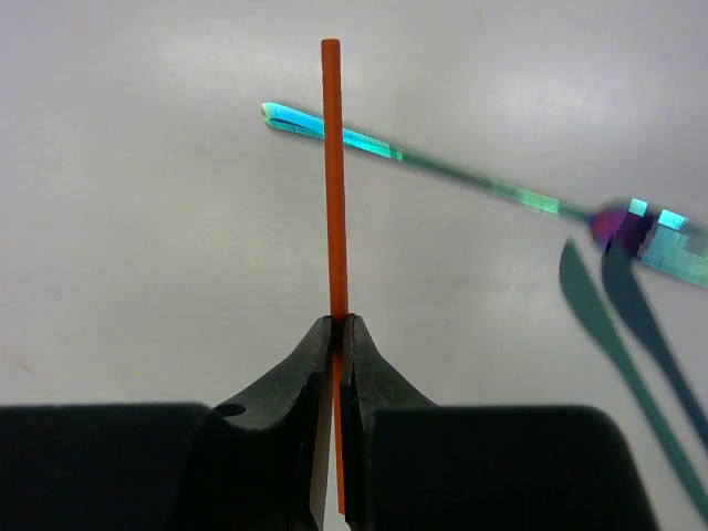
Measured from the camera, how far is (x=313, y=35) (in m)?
0.174

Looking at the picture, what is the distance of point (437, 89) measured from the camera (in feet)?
0.572

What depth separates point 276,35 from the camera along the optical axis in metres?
0.176

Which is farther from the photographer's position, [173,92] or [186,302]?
[186,302]

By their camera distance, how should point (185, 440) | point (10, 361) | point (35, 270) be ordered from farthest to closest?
point (10, 361) → point (35, 270) → point (185, 440)

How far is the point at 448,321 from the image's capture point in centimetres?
20.8

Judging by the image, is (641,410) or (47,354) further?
(47,354)

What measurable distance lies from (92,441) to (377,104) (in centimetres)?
17.0

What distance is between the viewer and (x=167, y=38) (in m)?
0.182

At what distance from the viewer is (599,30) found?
0.524 ft

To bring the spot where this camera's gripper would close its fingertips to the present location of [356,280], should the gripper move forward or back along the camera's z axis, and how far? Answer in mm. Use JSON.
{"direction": "forward", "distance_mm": 58}

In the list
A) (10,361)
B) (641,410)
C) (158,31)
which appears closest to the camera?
(158,31)

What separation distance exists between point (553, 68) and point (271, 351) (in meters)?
0.180

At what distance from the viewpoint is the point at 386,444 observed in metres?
0.032

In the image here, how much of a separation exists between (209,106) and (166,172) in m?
0.038

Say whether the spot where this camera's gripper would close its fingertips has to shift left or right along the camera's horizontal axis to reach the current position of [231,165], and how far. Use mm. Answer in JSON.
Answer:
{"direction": "left", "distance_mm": 51}

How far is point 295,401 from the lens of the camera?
78 mm

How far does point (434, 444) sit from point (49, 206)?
24.8 centimetres

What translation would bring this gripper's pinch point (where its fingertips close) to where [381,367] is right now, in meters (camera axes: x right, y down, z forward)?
(0.011, 0.003, -0.052)

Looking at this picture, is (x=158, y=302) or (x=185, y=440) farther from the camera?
(x=158, y=302)

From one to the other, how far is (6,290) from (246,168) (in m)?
0.160

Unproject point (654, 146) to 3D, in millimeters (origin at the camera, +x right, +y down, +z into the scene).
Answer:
(117, -48, 170)

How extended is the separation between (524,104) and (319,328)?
0.396 ft

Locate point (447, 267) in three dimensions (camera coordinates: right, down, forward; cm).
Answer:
(4.1, -0.1, 19.9)

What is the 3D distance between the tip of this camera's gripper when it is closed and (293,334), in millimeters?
79

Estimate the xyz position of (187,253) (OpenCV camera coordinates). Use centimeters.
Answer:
(-8.3, -0.7, 21.5)

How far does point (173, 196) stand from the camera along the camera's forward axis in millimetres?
206
